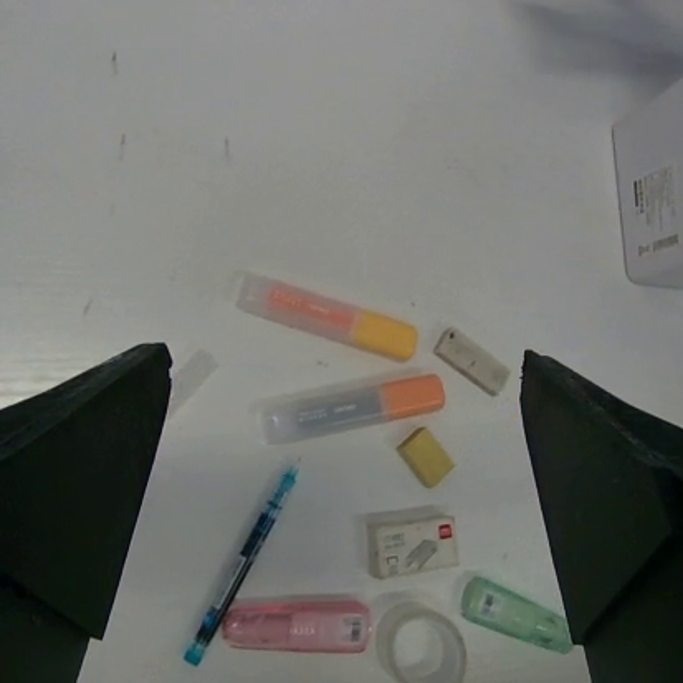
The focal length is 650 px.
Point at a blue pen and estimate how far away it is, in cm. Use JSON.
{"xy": [210, 624], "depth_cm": 35.2}
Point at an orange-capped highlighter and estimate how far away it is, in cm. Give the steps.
Location: (277, 301)
Opposite edges: (239, 289), (416, 346)
Apparent span = sqrt((416 - 239)^2 + (346 - 289)^2) = 186 px
Actual span: about 11.7 cm
Distance = focal length * actual span / apparent span = 650 * 11.7 / 186 = 40.9 cm
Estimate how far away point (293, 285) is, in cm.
41.6
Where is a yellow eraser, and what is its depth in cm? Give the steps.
Location: (420, 450)
Opposite edges: (410, 436), (442, 478)
Apparent span = sqrt((442 - 410)^2 + (478 - 436)^2) = 53 px
Actual span: about 3.4 cm
Distance = focal length * actual span / apparent span = 650 * 3.4 / 53 = 41.7 cm
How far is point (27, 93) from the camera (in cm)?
38.3
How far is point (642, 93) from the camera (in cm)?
57.2
